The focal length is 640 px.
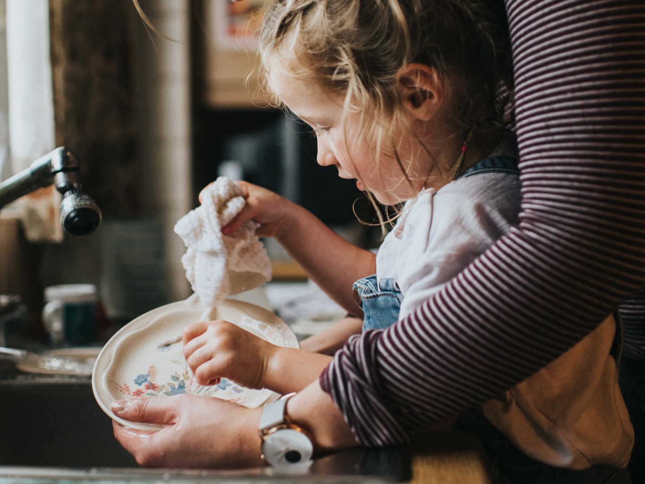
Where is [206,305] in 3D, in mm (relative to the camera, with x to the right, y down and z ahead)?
(-155, 86, 857)

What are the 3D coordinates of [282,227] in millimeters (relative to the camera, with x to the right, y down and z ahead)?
(-60, -21, 949)

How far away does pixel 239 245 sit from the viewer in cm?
86

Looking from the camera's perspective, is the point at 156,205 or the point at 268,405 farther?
the point at 156,205

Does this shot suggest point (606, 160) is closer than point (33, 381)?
Yes

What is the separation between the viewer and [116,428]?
27.5 inches

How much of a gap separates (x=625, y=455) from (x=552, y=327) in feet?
0.89

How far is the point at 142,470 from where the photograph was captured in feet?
1.60

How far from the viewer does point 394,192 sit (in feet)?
2.59

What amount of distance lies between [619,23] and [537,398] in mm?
341

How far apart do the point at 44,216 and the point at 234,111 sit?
167 centimetres

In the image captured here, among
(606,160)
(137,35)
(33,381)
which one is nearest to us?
(606,160)

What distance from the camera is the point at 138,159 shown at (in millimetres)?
2714

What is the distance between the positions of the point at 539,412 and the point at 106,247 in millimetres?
1525

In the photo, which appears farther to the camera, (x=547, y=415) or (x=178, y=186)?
(x=178, y=186)

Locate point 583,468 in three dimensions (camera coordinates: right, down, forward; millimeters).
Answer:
(256, 222, 644)

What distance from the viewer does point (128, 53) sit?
260cm

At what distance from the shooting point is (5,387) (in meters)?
1.01

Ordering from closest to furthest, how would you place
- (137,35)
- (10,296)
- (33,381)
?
(33,381), (10,296), (137,35)

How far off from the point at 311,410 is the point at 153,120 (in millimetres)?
2389

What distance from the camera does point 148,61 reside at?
2715 millimetres

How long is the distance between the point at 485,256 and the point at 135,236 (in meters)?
1.61

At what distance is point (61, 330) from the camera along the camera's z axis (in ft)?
4.59
